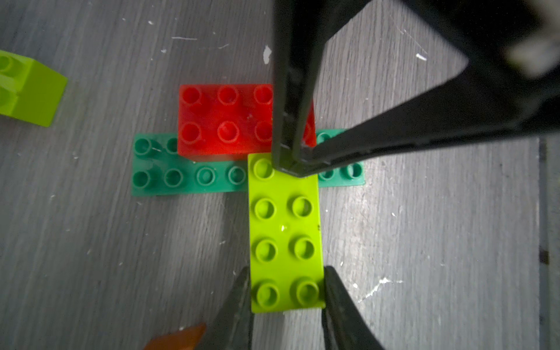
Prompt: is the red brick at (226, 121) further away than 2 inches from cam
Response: yes

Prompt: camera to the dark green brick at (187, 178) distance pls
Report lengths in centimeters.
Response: 10.5 centimeters.

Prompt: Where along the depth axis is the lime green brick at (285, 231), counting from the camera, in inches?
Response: 3.3 inches, roughly.

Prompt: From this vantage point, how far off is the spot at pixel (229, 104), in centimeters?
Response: Around 9.2 centimeters.

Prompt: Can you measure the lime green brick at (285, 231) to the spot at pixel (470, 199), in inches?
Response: Best guess: 5.5 inches.

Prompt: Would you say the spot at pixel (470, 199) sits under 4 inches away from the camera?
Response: no

